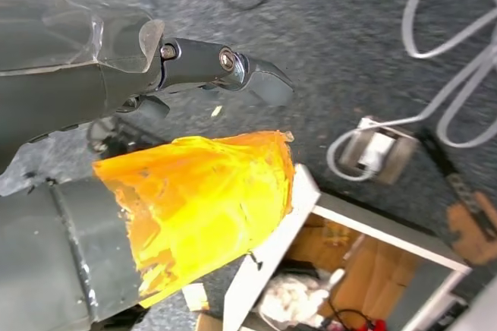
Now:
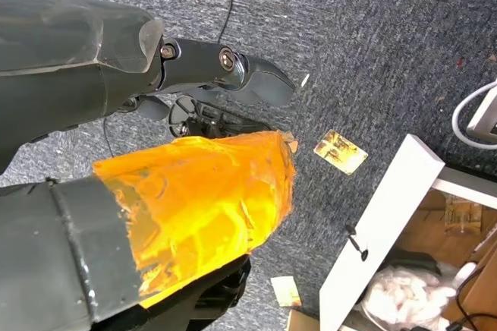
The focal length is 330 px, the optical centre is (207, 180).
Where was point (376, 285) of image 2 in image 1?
[269, 291]
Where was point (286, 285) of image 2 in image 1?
[196, 291]
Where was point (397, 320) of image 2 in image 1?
[284, 319]
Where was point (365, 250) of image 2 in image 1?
[260, 262]
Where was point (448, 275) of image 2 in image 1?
[325, 279]
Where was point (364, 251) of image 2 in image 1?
[260, 262]
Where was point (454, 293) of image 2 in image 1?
[327, 294]
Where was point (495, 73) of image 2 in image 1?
[358, 121]
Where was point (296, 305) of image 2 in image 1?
[204, 309]
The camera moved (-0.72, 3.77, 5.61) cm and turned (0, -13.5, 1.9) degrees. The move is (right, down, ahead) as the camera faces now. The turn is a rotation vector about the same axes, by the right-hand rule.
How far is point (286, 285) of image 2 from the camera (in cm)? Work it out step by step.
Same point in image 1: (196, 291)
Lens distortion: small
With the camera's turn undone = (196, 291) rotated by (0, 13.5, -1.9) degrees = (278, 292)
Shift in x = 278 − 286 = -8 px, too small to triangulate
Depth by eye ≈ 79.5 cm
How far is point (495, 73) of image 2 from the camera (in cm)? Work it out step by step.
Same point in image 1: (358, 121)
Lens distortion: too large to triangulate
Depth by eye ≈ 50.8 cm
